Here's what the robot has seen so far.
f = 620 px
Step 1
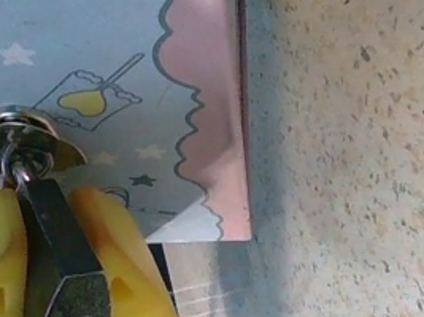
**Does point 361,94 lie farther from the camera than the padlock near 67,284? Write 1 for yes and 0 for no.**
1

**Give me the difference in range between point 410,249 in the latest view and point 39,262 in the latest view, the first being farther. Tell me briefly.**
Point 410,249 in the latest view sits 6.6 centimetres further back.

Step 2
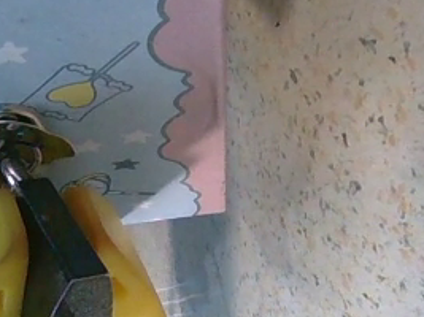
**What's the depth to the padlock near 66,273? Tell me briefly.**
Roughly 9.7 centimetres.

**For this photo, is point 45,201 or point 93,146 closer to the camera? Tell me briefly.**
Point 45,201 is in front.

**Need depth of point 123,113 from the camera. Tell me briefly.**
I'd say 12.1 centimetres.

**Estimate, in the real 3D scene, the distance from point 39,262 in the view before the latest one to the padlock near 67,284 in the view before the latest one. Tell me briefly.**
Around 0.9 centimetres.

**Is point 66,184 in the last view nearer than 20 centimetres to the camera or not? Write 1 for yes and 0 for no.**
1

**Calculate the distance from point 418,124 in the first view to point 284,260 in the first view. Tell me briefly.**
About 13.1 centimetres apart.

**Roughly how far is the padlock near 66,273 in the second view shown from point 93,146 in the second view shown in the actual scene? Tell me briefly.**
Around 3.9 centimetres, point to point.

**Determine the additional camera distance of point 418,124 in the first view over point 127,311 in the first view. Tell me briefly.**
By about 3.9 centimetres.

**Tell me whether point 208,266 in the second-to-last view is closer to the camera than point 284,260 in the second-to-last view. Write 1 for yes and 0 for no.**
0

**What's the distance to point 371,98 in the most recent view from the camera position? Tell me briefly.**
14.4 centimetres, roughly.

